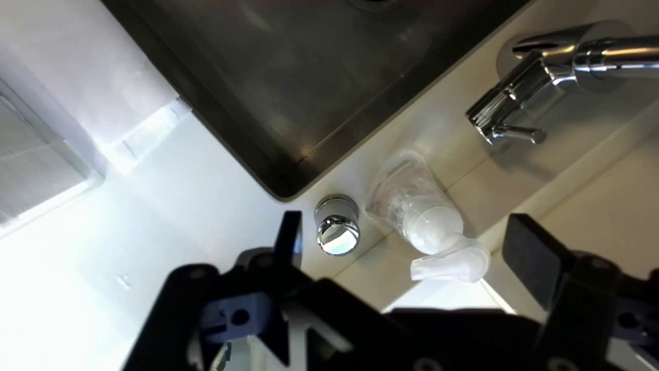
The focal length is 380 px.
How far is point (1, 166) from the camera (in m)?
0.275
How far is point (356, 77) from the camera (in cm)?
53.4
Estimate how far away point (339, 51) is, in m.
0.522
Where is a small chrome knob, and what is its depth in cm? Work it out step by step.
Location: (335, 215)
Edge pixels: (317, 226), (356, 223)
Size in the image = sqrt((356 - 317)**2 + (226 - 223)**2) = 39 px
True size ~ 3.6 cm
Distance from the camera = focal length * true size / size in the image = 380 * 3.6 / 39 = 35.1 cm
